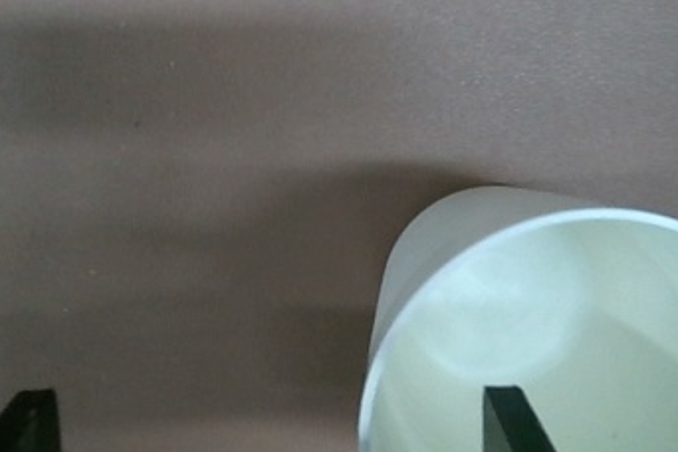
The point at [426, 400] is 0.018m above the table.
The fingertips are 0.039m off the table.
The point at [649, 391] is 0.035m above the table.
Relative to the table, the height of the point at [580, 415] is 0.024m.
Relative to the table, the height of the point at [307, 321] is 0.000m.
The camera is 0.198m above the table.
